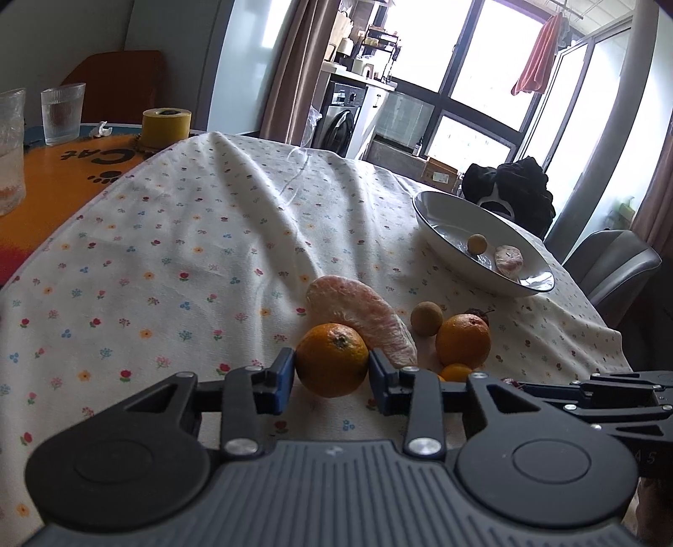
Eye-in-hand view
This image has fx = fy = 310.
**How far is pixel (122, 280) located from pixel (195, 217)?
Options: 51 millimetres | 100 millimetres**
100 millimetres

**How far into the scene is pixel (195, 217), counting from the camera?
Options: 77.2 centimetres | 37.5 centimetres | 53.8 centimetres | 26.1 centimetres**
26.1 centimetres

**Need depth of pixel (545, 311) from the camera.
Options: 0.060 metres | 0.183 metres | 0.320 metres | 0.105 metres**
0.320 metres

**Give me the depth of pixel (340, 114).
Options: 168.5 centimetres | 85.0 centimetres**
168.5 centimetres

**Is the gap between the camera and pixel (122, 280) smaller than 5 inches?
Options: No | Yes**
No

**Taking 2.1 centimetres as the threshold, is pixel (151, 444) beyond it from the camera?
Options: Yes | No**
Yes

